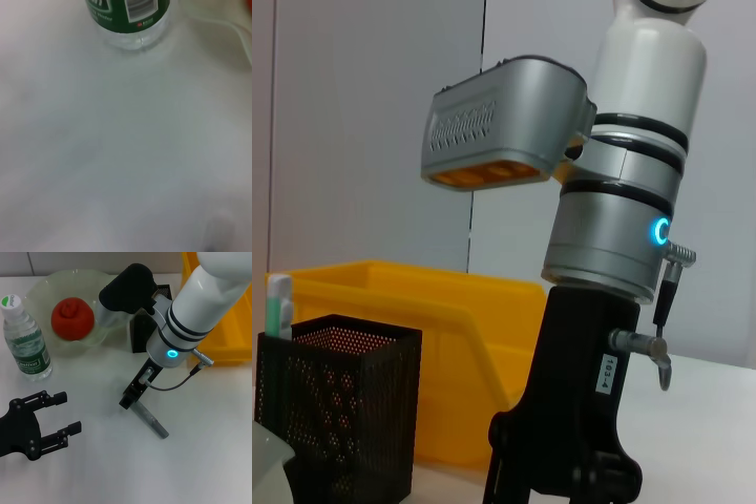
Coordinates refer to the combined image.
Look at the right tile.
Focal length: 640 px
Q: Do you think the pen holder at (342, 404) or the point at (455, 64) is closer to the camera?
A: The pen holder at (342, 404) is nearer the lens.
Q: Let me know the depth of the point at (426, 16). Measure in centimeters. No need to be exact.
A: I'd say 77 cm.
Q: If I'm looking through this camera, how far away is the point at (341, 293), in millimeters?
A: 480 mm from the camera.
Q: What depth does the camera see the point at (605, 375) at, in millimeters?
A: Its depth is about 293 mm.
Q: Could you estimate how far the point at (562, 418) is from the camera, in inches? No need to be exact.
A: Roughly 11 in.
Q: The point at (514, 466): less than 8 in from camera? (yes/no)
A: no
